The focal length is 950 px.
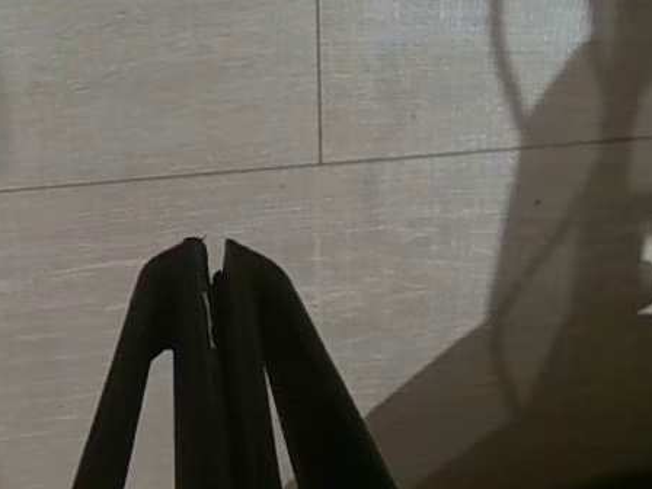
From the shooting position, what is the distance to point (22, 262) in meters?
0.431

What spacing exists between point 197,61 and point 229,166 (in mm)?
49

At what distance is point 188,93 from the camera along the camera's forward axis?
42.0 centimetres

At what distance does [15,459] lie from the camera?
465 mm

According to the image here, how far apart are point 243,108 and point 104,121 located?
0.062m

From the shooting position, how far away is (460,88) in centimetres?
44.2

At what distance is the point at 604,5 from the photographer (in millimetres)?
441

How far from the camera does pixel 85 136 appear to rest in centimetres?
41.7

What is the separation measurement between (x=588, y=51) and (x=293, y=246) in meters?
0.152

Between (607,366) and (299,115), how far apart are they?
20.5 centimetres

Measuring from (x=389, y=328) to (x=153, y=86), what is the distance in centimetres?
16.5

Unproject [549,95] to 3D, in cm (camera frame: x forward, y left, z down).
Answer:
(45.1, -9.4, -6.5)

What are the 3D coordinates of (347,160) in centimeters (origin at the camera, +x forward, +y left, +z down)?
(44.4, -0.7, -3.8)

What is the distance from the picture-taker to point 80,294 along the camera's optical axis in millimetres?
441

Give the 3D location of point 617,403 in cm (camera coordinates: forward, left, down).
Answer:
(51.4, -14.3, 8.2)

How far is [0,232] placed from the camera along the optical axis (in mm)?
424

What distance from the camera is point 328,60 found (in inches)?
16.81
